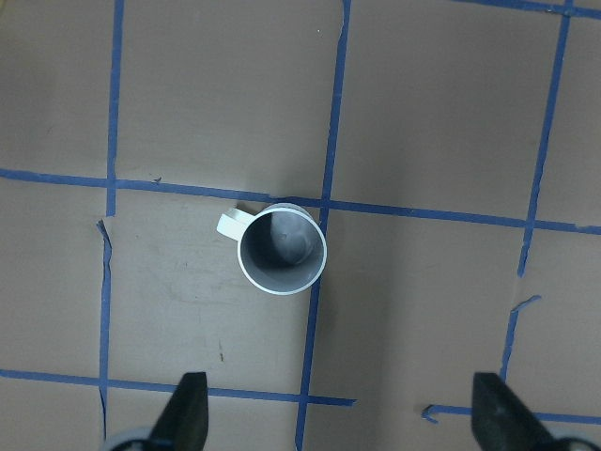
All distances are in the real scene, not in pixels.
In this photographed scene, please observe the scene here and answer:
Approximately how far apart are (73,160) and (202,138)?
14.4 centimetres

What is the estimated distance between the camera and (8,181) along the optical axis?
0.482 m

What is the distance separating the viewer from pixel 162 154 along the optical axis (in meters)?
0.482

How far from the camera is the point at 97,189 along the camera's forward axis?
19.12 inches

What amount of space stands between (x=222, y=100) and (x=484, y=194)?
0.312 metres

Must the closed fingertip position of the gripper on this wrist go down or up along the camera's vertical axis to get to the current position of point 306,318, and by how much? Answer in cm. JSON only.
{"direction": "down", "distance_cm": 5.0}

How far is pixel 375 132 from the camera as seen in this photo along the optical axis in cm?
48.4

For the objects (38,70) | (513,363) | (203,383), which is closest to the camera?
(203,383)

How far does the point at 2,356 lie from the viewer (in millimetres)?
511

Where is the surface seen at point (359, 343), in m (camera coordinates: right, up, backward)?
(0.067, -0.138, -0.519)

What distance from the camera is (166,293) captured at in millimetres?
505

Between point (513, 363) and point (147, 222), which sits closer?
point (147, 222)

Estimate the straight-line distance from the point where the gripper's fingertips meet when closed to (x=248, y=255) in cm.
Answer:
30.9

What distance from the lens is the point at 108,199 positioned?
0.488 metres

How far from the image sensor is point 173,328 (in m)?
0.511

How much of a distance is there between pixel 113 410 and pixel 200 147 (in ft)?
1.089

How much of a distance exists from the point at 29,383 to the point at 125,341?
0.128 metres

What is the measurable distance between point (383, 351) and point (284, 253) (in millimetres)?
169

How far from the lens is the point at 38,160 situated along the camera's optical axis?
479 millimetres

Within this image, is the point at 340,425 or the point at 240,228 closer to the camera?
the point at 240,228

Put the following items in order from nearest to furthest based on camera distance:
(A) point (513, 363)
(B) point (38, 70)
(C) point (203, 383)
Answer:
(C) point (203, 383)
(B) point (38, 70)
(A) point (513, 363)

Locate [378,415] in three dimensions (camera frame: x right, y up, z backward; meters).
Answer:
(0.093, -0.231, -0.533)

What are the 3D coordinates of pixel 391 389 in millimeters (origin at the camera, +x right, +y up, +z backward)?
(107, -197, -529)

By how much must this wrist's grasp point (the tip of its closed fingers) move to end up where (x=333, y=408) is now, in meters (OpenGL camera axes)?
(0.025, -0.163, -0.370)

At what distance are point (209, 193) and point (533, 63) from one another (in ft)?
1.264

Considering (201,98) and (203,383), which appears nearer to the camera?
(203,383)

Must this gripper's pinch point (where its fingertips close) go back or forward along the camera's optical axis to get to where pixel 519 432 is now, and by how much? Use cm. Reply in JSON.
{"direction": "back", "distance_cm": 4.7}
